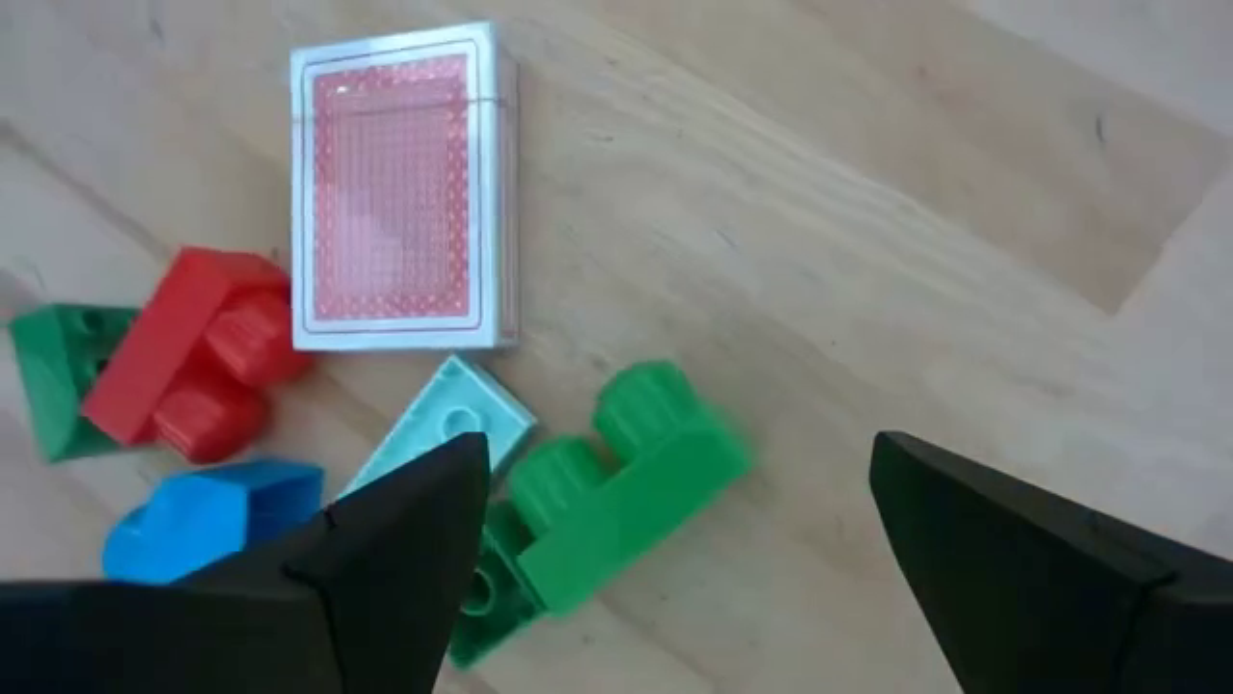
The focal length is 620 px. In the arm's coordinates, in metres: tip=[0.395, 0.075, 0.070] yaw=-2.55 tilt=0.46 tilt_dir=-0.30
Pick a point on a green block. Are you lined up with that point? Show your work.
Green block: at (66, 336)
Spot straight below the gripper: (712, 429)
Error right in the image: about -0.198 m
Error up in the image: about 0.022 m
Image right, in the arm's axes = (cos(yaw), sin(yaw)) = (cos(-2.55), sin(-2.55)) = (-0.830, -0.558)
Image up, in the arm's axes = (-sin(yaw), cos(yaw)) = (0.558, -0.830)
Move = error right * image right + error up * image up = -0.198 * (-0.830, -0.558) + 0.022 * (0.558, -0.830) = (0.177, 0.092) m
New position = tip + move = (0.395, 0.075) + (0.177, 0.092) = (0.572, 0.167) m
Length of the move = sqrt(0.177^2 + 0.092^2) = 0.199 m
Lined up (within 0.02 m)? 0.199 >= 0.02, so no
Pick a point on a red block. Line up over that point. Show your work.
Red block: at (203, 353)
Spot straight below the gripper: (712, 429)
Error right in the image: about -0.152 m
Error up in the image: about 0.017 m
Image right, in the arm's axes = (cos(yaw), sin(yaw)) = (cos(-2.55), sin(-2.55)) = (-0.830, -0.558)
Image up, in the arm's axes = (-sin(yaw), cos(yaw)) = (0.558, -0.830)
Move = error right * image right + error up * image up = -0.152 * (-0.830, -0.558) + 0.017 * (0.558, -0.830) = (0.136, 0.071) m
New position = tip + move = (0.395, 0.075) + (0.136, 0.071) = (0.531, 0.146) m
Length of the move = sqrt(0.136^2 + 0.071^2) = 0.153 m
Lined up already (within 0.02 m)? 0.153 >= 0.02, so no
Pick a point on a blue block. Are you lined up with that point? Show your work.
Blue block: at (216, 509)
Spot straight below the gripper: (712, 429)
Error right in the image: about -0.141 m
Error up in the image: about -0.028 m
Image right, in the arm's axes = (cos(yaw), sin(yaw)) = (cos(-2.55), sin(-2.55)) = (-0.830, -0.558)
Image up, in the arm's axes = (-sin(yaw), cos(yaw)) = (0.558, -0.830)
Move = error right * image right + error up * image up = -0.141 * (-0.830, -0.558) + (-0.028) * (0.558, -0.830) = (0.101, 0.102) m
New position = tip + move = (0.395, 0.075) + (0.101, 0.102) = (0.496, 0.177) m
Length of the move = sqrt(0.101^2 + 0.102^2) = 0.144 m
Lined up (within 0.02 m)? 0.144 >= 0.02, so no
